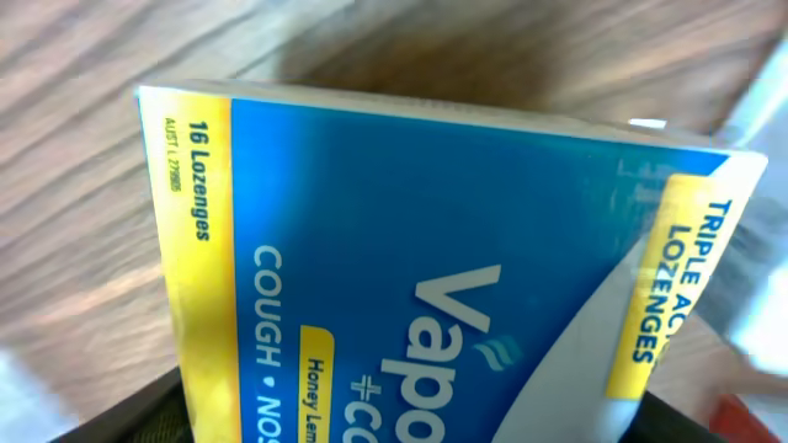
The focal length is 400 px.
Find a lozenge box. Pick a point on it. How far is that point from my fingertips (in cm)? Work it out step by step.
Where the fingertips would meet: at (389, 366), depth ≈ 9.5 cm
Lozenge box: at (430, 271), depth ≈ 5.5 cm
Forward = object depth − fingertip depth = 5.5 − 9.5 = -4.0 cm
Right of the fingertips ≈ 0.6 cm
Down from the fingertips ≈ -2.8 cm
Straight-line distance = √(forward² + right² + down²) = √((-4.0)² + 0.6² + (-2.8)²) = 4.9 cm
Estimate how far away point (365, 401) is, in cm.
6.3
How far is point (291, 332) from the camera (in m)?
0.060
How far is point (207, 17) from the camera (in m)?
0.093
